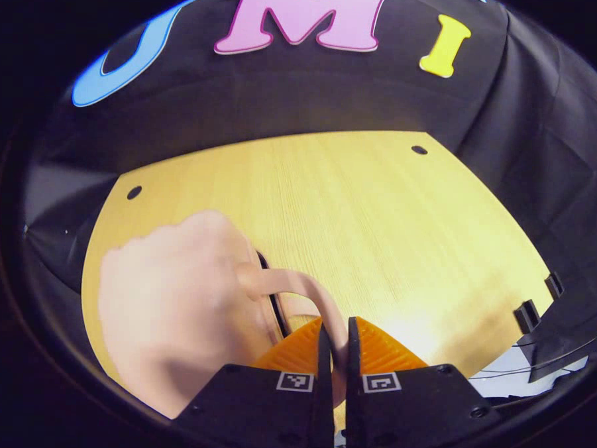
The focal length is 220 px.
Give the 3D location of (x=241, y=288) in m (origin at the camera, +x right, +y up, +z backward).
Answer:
(-0.047, -0.057, -0.158)

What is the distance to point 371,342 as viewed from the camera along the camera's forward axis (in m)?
0.09

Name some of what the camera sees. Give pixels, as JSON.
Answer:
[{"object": "table", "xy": [381, 213]}]

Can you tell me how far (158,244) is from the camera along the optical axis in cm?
16.8

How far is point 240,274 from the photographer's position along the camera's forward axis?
6.37 inches

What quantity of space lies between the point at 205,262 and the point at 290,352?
0.372ft

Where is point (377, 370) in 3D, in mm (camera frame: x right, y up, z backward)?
(27, -66, -60)

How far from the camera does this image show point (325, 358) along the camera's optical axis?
73 mm

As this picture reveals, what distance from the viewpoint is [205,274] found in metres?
0.16

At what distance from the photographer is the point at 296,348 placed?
0.08 metres

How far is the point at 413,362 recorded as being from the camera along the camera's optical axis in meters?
0.06

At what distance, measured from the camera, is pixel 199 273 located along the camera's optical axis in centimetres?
15.7
